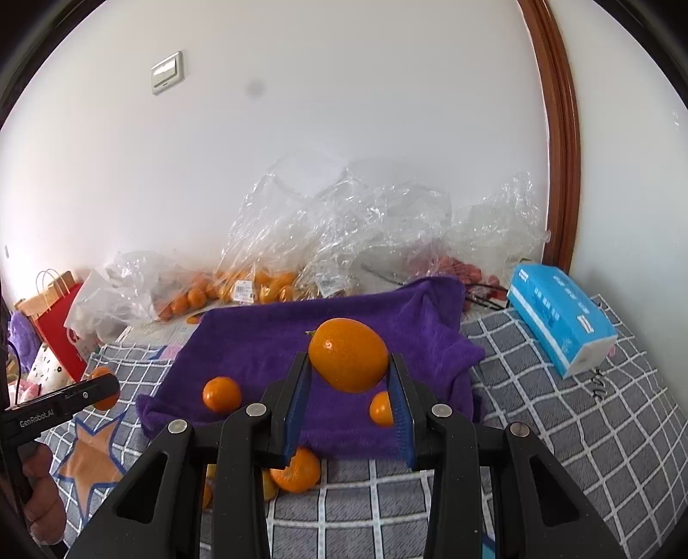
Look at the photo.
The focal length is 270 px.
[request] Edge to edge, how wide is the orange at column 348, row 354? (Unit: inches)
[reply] 1.4 in
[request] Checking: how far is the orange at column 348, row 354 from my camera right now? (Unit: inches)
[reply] 4.1 in
